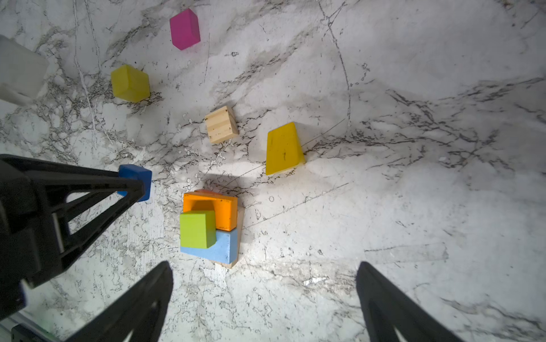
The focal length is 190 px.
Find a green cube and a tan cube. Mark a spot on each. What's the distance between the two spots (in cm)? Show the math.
Green cube: pixel (198, 221), depth ≈ 17.6 cm
Tan cube: pixel (222, 131), depth ≈ 20.1 cm
Gap across the image ≈ 8.4 cm
Depth gap = 20.1 - 17.6 = 2.5 cm
Distance = √(gap across the image² + depth gap²) = √(8.4² + 2.5²) = 8.8 cm
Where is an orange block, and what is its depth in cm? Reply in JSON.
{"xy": [198, 201], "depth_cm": 19.5}
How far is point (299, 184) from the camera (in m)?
0.188
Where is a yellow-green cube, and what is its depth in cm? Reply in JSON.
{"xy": [129, 80], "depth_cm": 23.2}
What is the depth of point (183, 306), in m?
0.240
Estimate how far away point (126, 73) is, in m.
0.232
